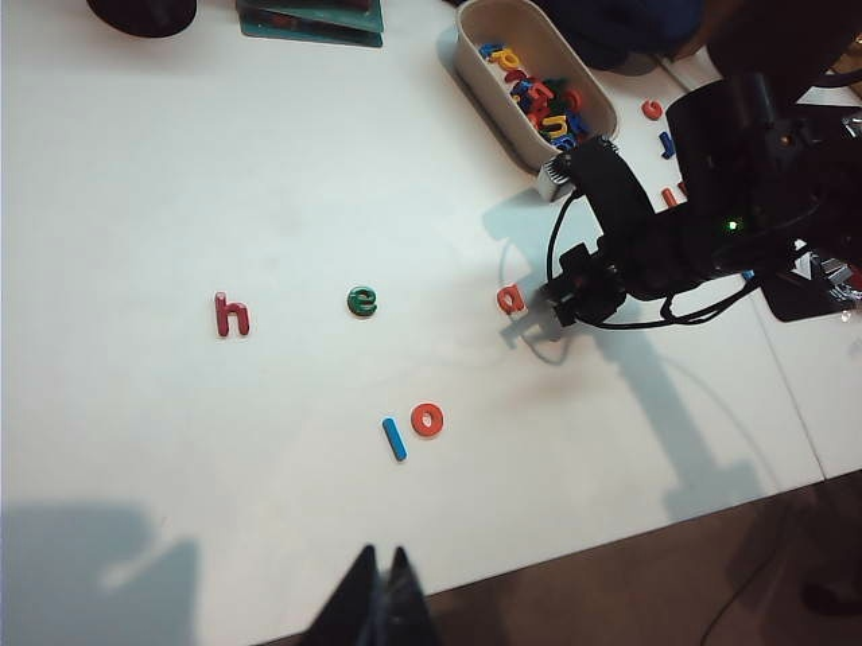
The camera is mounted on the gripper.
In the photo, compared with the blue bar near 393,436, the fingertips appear lower.
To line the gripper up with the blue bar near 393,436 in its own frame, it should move 29 mm left and 206 mm down.
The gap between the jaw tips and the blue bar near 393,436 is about 350 mm.
